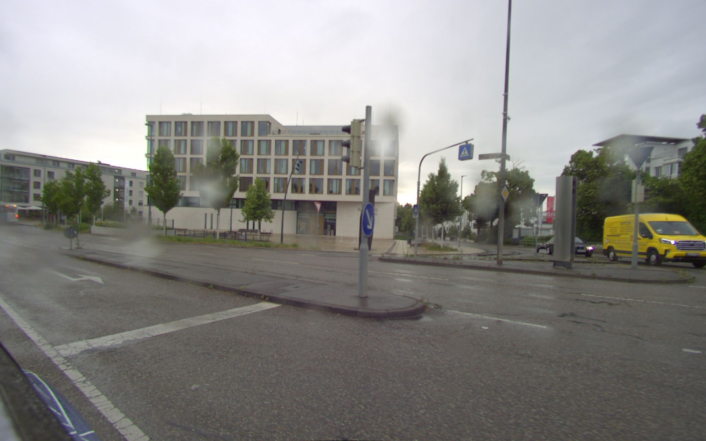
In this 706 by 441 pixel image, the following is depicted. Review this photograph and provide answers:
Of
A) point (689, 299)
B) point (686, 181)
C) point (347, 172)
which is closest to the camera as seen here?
point (689, 299)

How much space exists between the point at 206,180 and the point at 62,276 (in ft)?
59.7

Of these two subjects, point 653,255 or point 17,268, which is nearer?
point 17,268

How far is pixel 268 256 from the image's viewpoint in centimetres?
1610

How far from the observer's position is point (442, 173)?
3073 centimetres

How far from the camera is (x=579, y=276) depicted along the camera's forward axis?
1026 centimetres

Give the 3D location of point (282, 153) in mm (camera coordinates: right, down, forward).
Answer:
(-11676, -11425, 65474)

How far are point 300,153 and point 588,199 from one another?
4349cm

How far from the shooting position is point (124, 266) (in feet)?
39.0

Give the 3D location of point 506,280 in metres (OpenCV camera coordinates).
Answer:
(4.02, 1.51, 9.25)

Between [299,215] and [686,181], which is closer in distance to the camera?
[686,181]

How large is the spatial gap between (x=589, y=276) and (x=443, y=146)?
1327 cm

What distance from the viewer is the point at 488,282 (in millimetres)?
8987

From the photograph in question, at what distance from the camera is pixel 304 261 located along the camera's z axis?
14.1 m

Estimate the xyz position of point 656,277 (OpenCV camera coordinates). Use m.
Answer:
(8.10, 1.48, 9.63)

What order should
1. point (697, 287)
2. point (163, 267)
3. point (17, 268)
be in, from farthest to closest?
point (17, 268) → point (163, 267) → point (697, 287)

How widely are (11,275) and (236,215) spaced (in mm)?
57660

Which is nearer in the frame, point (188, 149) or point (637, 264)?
point (637, 264)

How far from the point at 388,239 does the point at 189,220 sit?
36.7 meters

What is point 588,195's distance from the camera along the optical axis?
4099cm

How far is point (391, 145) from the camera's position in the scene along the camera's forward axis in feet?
204

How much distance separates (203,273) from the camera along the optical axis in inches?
373

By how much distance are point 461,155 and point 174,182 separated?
24.8m
